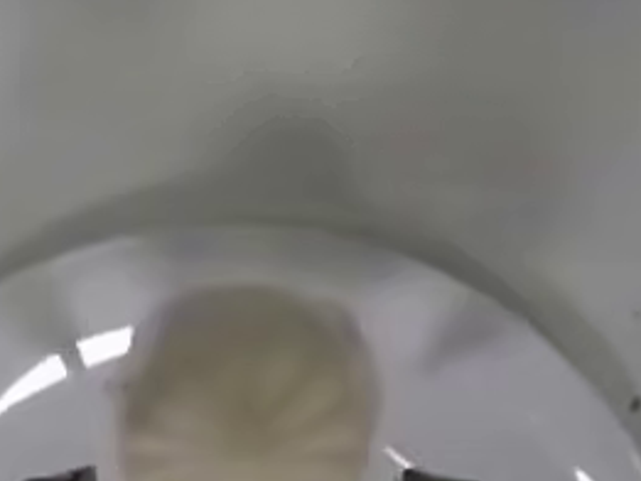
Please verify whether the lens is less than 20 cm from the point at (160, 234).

no

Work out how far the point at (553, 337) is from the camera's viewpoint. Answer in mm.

304

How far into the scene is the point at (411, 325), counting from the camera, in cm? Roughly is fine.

27

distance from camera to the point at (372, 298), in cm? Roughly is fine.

27

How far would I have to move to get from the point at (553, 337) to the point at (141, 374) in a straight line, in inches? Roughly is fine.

6

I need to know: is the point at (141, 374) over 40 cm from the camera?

no

